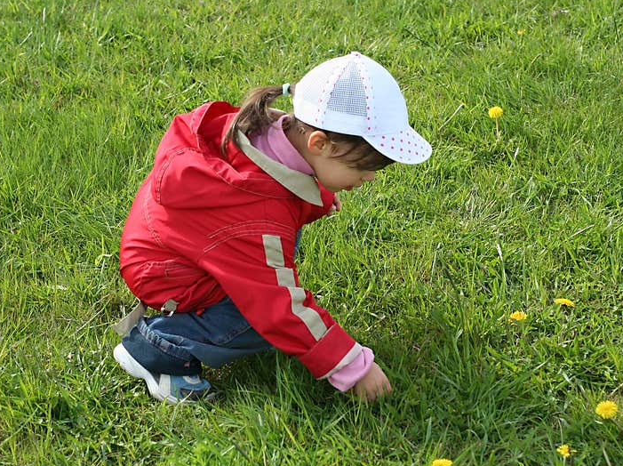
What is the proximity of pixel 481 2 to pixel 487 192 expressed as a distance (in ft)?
5.06

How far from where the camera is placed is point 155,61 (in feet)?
13.7

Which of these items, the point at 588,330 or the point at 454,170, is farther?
the point at 454,170

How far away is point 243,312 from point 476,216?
1.18 meters

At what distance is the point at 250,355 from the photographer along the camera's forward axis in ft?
8.78

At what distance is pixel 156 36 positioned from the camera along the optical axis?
430 centimetres

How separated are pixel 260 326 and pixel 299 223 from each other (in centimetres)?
32

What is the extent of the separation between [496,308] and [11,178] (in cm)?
185

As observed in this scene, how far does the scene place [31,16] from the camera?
4481 mm

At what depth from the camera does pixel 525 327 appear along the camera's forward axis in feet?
8.88

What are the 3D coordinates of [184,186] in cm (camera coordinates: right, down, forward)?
(-33, -12, 236)

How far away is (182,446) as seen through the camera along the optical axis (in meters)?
2.38

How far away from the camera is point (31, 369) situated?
2600 mm

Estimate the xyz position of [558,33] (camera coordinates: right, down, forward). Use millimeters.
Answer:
(1120, -905, 4167)

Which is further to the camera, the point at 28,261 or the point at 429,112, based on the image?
the point at 429,112

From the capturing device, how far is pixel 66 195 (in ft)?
11.1

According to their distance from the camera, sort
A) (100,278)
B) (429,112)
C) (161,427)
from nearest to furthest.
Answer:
(161,427) < (100,278) < (429,112)

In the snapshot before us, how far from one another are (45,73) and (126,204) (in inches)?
44.0

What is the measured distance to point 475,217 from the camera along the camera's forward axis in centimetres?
323

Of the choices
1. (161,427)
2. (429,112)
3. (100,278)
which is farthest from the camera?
(429,112)

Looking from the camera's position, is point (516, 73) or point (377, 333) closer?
point (377, 333)

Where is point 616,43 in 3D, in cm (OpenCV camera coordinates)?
(134, -84, 406)

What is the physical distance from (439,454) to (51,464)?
101 centimetres
